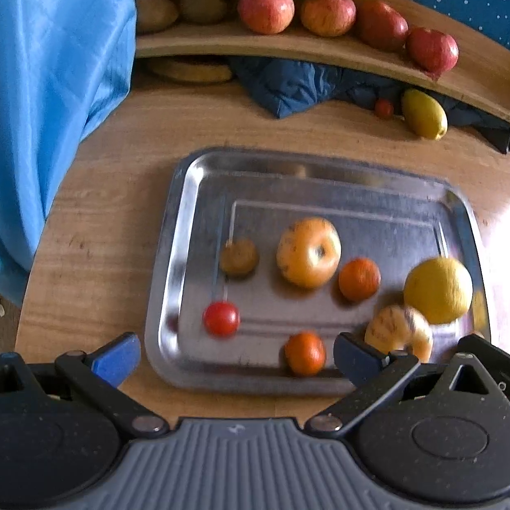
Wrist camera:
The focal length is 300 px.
Should the round yellow fruit at 439,285 be moved right or left so that it lands in the horizontal middle of the photo? Left
Consider the metal tray at 396,219. Is the cherry tomato at 221,318 to its right or its left in the image? Left
In this photo, which way must the metal tray at 396,219 travel vertically to reach the blue cloth at 16,67: up or down? Up
Determine if the metal tray at 396,219 sits right or left of the blue cloth at 16,67 in the picture. Right
which way does the cherry tomato at 221,318 need to move to get to the small red fruit at 382,106? left or right? Right
